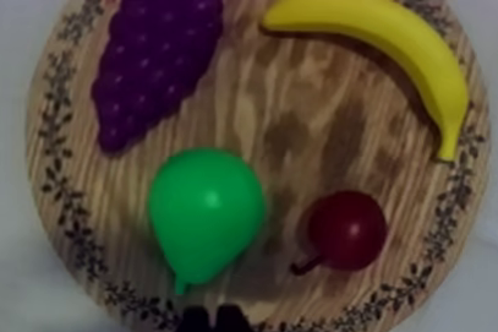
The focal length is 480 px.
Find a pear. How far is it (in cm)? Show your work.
Pixel: (206, 211)
Endpoints: (184, 151), (228, 265)
Apparent size = √((228 - 184)² + (265 - 151)²) = 122 px
Physical size ≈ 7.3 cm
Depth = focal length · physical size / apparent size = 480 · 7.3 / 122 = 28.7 cm
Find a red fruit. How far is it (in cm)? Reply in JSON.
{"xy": [345, 230], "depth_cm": 27.6}
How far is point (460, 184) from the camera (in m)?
0.300
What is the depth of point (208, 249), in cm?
27.5
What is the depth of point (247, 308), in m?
0.325
